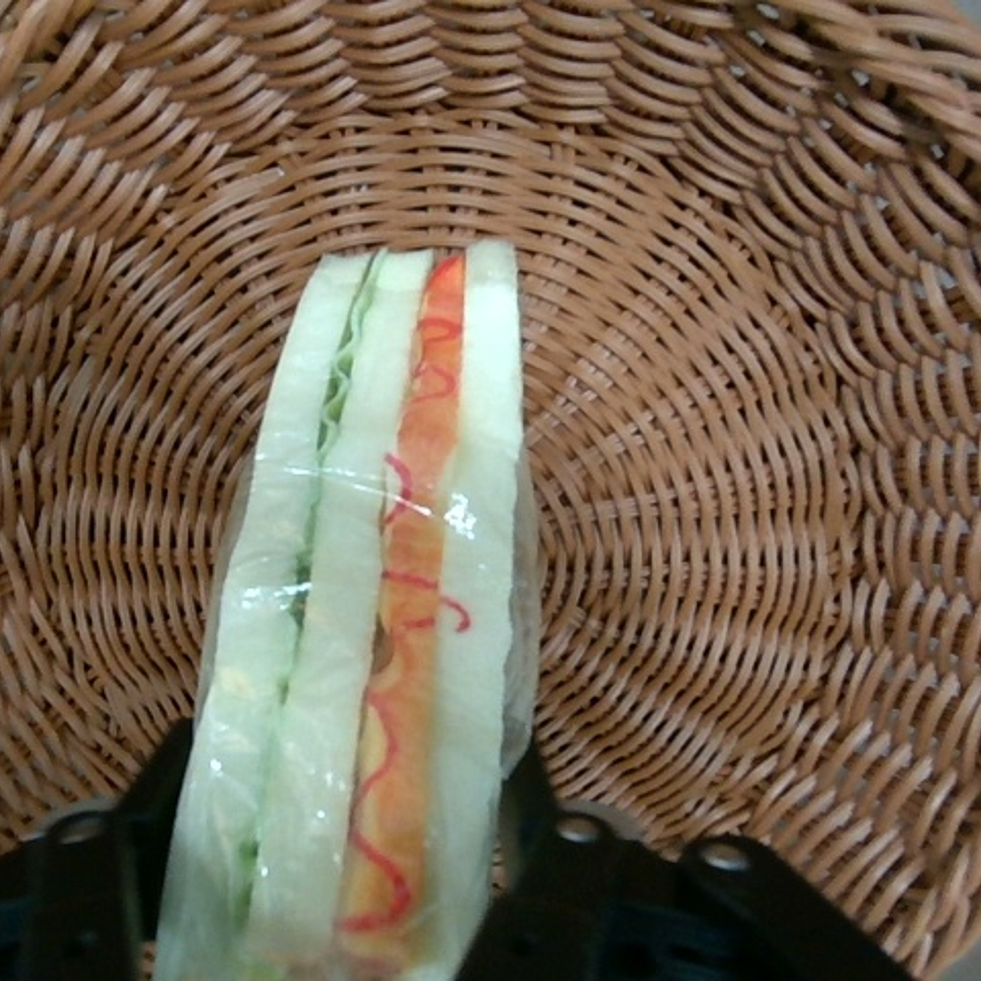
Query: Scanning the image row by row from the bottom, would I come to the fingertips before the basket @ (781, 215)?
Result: Yes.
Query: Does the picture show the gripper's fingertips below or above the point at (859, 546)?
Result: In the picture, the gripper's fingertips are below the point at (859, 546).
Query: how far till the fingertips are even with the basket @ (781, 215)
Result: Looks like 0.036 meters.
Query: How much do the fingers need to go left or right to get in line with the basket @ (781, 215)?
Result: Estimate: 0.096 meters right.
